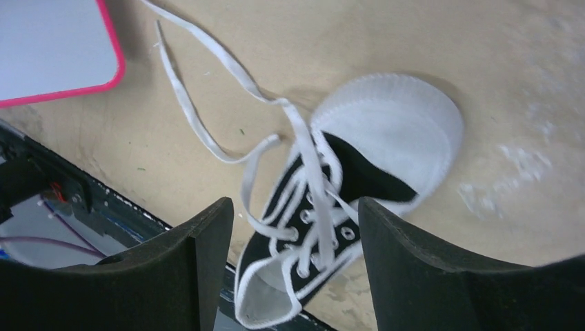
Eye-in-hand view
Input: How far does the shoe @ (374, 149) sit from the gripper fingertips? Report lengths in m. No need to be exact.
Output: 0.06 meters
